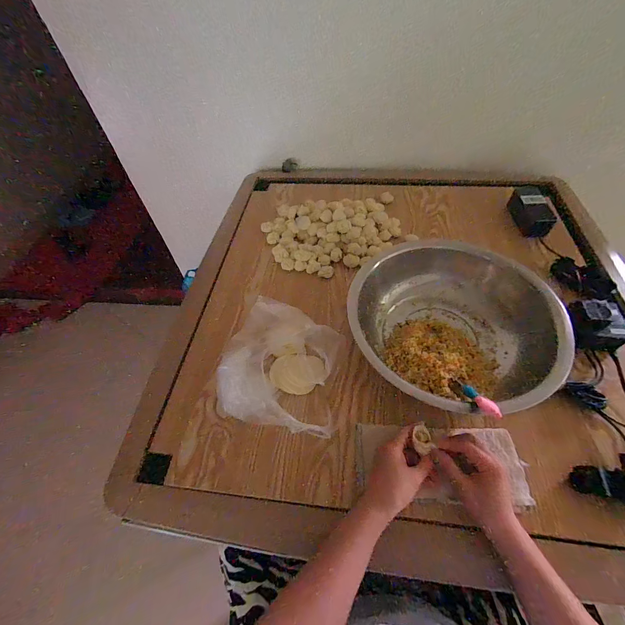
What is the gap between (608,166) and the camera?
1190 mm

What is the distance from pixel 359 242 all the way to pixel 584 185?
1.206 meters

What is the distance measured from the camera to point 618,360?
1.668 feet

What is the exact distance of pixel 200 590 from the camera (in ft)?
1.669

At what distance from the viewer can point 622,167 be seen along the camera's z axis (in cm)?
116.2

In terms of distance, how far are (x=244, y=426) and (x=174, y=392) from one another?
5.69 inches

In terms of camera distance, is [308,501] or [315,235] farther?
[315,235]

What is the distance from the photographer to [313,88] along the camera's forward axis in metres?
0.940

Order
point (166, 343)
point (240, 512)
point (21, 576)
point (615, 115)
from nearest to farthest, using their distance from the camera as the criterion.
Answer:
1. point (21, 576)
2. point (240, 512)
3. point (166, 343)
4. point (615, 115)

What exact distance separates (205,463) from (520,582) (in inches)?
16.66

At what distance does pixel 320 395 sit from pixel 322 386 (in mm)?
16

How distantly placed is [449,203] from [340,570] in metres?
0.808

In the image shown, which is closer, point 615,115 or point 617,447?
point 617,447

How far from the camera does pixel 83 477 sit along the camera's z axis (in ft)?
1.382

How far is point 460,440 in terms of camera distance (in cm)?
42.0

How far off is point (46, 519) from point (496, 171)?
1471 mm

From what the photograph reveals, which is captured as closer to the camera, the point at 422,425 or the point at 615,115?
the point at 422,425

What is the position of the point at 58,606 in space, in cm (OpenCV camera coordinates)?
(-29.0, 33.6, 35.8)

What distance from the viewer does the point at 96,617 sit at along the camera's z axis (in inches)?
15.58

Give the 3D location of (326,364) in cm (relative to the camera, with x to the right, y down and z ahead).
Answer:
(2.4, 8.9, 53.6)

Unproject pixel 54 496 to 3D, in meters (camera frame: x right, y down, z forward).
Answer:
(-0.308, 0.220, 0.374)

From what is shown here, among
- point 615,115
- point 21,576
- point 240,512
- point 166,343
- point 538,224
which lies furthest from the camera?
point 615,115

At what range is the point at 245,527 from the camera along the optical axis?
0.421 m
